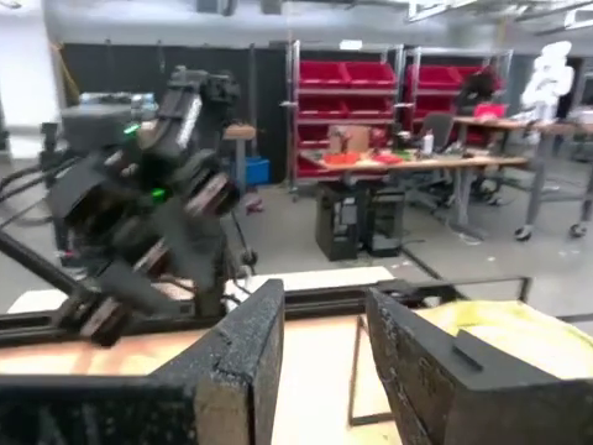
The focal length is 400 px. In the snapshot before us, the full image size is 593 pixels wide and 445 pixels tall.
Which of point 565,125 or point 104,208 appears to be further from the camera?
point 565,125

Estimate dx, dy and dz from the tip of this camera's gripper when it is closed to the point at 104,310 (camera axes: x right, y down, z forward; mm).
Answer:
(-163, 53, 208)

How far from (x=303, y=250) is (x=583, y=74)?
4.414 metres

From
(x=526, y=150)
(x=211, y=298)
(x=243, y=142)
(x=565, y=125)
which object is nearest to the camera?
(x=211, y=298)

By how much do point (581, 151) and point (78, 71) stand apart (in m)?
5.763

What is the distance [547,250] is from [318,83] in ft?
8.167

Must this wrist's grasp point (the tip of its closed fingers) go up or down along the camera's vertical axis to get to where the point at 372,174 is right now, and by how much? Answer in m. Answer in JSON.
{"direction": "up", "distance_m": 0.399}

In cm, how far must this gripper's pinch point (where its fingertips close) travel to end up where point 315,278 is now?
69.6

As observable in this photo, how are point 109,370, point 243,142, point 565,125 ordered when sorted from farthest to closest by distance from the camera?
point 565,125 > point 243,142 > point 109,370

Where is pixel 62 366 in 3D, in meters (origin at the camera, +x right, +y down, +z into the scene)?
(-0.331, 0.203, 0.545)

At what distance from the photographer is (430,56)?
4.506 m

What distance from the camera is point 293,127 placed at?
4.060 meters

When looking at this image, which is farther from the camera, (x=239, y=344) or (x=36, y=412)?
(x=239, y=344)

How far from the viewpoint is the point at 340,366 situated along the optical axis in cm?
56.2

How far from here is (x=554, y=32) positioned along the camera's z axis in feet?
16.007

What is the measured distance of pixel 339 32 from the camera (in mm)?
4633

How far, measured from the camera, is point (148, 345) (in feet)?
1.951

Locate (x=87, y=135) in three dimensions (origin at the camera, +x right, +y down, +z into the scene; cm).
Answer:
(-17.8, -7.4, 33.1)

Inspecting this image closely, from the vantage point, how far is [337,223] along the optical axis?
2894 mm

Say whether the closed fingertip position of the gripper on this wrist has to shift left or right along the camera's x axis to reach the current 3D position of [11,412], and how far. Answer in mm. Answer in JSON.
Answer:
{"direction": "left", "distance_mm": 33}

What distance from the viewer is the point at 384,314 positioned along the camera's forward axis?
0.088m

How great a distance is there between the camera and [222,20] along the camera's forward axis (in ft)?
14.649

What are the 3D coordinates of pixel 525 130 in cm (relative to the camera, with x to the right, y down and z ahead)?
(176.5, -71.0, 313.0)

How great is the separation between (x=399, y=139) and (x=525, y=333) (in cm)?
309.0

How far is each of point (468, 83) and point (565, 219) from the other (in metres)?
1.566

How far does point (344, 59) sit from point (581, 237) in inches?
111.06
